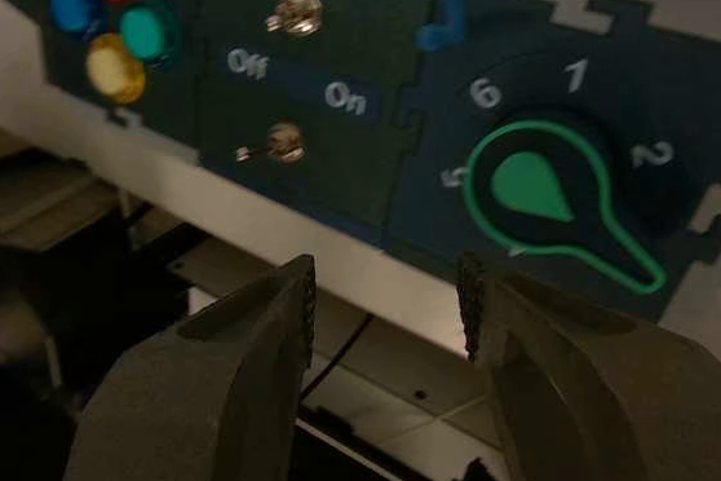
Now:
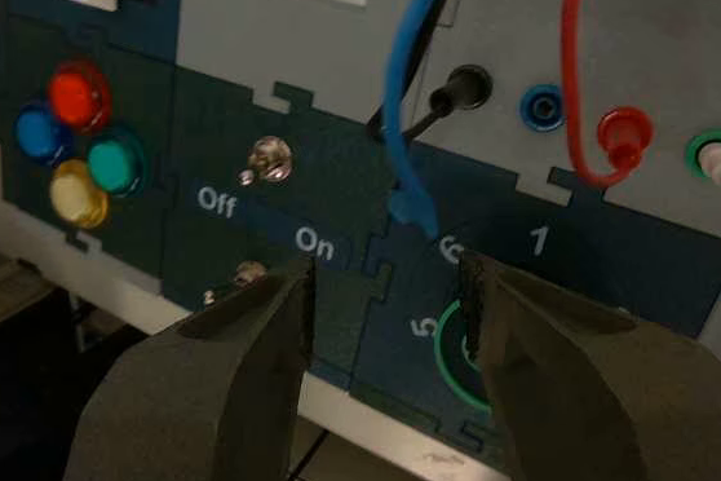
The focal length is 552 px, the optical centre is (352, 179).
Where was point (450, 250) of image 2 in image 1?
[482, 93]
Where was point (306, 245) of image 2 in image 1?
[337, 100]
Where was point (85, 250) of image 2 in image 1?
[126, 125]
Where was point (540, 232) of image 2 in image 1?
[577, 66]
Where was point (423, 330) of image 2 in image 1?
[454, 180]
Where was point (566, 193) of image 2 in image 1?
[607, 20]
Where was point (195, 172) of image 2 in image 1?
[225, 35]
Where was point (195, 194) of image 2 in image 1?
[225, 58]
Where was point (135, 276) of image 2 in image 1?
[173, 147]
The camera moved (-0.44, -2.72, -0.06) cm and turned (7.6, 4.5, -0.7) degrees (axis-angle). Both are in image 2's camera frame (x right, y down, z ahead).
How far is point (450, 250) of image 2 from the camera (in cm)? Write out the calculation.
Same point in image 1: (482, 93)
Lens distortion: small
Without the rotation = (482, 93) rotated by (-7.6, -4.5, 0.7) degrees = (436, 169)
Disparity in y = 169 - 250 = -81 px
Pixels from centre = 169 - 179 = -10 px
Depth = (focal length · move down - pixels from centre · move ahead) / disparity = (552 · (-2.72) - (-10) · (-0.06)) / (-81) = (-1501.44 - 0.6) / (-81) = -1502.04 / (-81) = 18.5 cm
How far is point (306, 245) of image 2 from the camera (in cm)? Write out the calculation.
Same point in image 1: (337, 100)
Lens distortion: small
Without the rotation = (337, 100) rotated by (-7.6, -4.5, 0.7) degrees = (294, 173)
Disparity in y = 173 - 245 = -72 px
Pixels from centre = 173 - 179 = -6 px
Depth = (focal length · move down - pixels from centre · move ahead) / disparity = (552 · (-2.72) - (-6) · (-0.06)) / (-72) = (-1501.44 - 0.36) / (-72) = -1501.8 / (-72) = 20.9 cm
